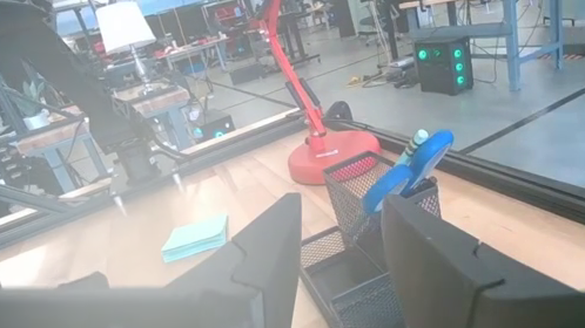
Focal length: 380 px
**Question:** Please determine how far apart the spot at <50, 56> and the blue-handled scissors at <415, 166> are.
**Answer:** 49.0cm

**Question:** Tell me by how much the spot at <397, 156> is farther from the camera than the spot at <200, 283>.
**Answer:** 51.4cm

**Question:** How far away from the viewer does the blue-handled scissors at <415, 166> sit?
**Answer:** 23.7cm

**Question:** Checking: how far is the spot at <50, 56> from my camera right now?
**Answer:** 50.0cm

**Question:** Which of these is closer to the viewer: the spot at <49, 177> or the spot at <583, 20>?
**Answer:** The spot at <49, 177>

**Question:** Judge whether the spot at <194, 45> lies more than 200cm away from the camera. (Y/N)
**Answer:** Y

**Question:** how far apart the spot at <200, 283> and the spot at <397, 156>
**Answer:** 54.3cm

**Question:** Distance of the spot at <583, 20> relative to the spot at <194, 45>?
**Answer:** 400.5cm

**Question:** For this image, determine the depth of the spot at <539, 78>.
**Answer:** 308.0cm

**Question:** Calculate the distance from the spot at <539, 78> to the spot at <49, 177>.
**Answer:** 353.0cm

